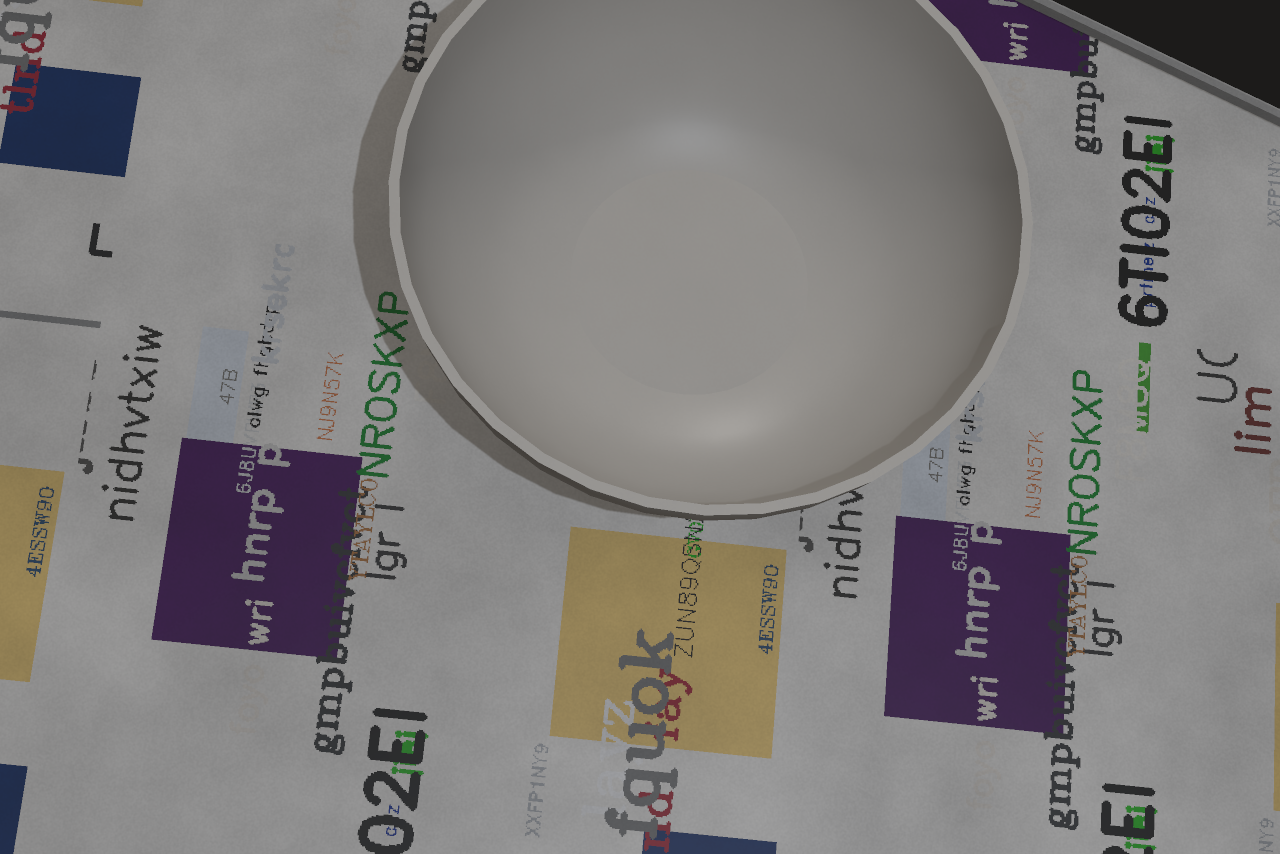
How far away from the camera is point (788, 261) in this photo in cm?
74.3

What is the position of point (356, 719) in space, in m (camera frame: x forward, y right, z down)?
(0.695, -0.083, 0.085)

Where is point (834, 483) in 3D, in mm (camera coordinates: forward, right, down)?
(675, 55, 16)

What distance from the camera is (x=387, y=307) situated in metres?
0.731

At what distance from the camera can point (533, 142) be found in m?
0.733

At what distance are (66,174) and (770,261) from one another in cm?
21.9

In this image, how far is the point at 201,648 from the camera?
697mm

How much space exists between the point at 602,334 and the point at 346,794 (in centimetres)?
15.9

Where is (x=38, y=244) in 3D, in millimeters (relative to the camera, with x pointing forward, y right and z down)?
(728, -184, -56)

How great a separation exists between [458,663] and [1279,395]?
27.1 centimetres

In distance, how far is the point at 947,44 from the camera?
0.700 m

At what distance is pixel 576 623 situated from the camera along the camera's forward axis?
70.8cm

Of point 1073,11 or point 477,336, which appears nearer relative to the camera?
point 477,336

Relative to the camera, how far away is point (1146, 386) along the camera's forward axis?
74.5 cm

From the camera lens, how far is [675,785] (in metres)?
0.697

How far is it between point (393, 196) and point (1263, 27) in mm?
300

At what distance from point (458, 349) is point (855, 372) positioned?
0.404 feet

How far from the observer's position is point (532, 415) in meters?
0.699

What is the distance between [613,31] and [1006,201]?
13.3cm
